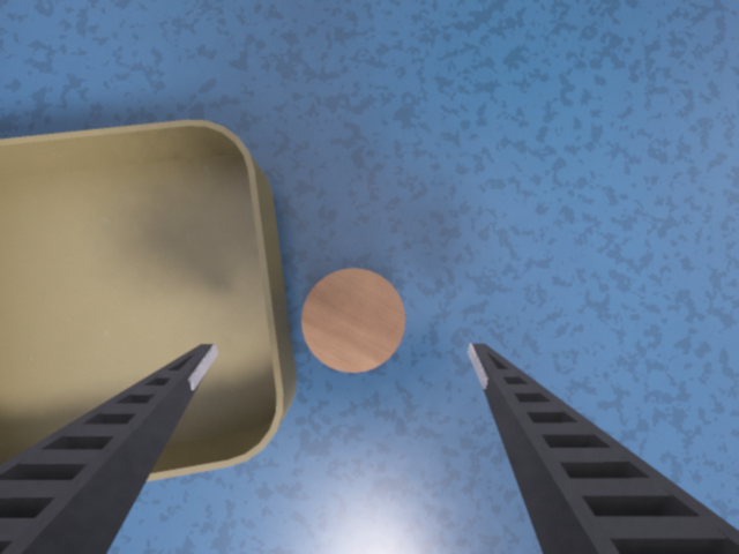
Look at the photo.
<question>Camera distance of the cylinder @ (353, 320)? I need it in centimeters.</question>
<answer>12.2</answer>
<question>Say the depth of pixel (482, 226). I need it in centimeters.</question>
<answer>15.0</answer>
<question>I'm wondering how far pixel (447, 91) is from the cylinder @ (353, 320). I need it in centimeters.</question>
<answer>12.0</answer>
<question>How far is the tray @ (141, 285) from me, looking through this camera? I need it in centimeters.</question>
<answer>13.6</answer>
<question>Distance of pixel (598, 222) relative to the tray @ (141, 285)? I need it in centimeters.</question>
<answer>21.3</answer>
